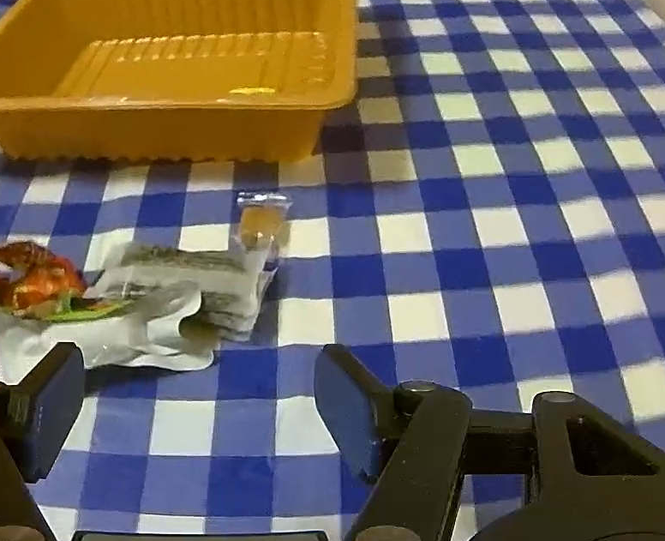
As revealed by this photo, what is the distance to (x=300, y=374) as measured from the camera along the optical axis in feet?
0.96

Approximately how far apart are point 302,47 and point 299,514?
35.4cm

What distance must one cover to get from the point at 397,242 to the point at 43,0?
0.35 metres

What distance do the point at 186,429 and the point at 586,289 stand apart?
0.21 metres

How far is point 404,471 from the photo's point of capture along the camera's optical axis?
77mm

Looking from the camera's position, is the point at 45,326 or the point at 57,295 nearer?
the point at 45,326

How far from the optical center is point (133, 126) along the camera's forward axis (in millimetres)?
362

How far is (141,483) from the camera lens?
0.842 feet

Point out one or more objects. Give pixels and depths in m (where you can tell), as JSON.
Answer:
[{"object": "grey packet", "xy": [194, 273], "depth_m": 0.305}, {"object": "silver pouch", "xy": [115, 339], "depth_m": 0.282}, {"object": "orange tray", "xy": [166, 124], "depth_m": 0.358}, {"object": "small clear-wrapped candy", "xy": [261, 219]}]

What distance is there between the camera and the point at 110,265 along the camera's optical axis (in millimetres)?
316

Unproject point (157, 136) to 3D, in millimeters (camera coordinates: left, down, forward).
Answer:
(105, -80, 371)

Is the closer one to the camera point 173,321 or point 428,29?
point 173,321

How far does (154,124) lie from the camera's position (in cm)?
35.8

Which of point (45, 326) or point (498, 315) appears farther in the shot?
point (498, 315)

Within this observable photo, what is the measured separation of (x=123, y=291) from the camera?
298 mm

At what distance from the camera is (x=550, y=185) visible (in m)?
0.37

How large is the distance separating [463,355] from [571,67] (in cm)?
27.6

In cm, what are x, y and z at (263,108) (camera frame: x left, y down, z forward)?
(3.5, -8.4, 32.6)
